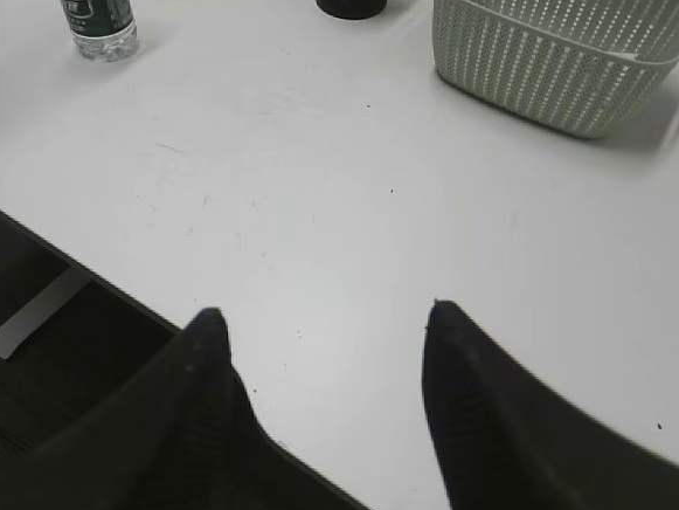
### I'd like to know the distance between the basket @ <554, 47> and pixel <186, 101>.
30.5cm.

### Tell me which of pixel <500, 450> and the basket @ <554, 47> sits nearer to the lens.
Pixel <500, 450>.

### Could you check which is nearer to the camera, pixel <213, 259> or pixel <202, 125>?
Pixel <213, 259>.

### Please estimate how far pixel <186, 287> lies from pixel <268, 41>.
28.8cm.

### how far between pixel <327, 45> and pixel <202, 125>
16.1cm.

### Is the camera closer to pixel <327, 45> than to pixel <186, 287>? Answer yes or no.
No.

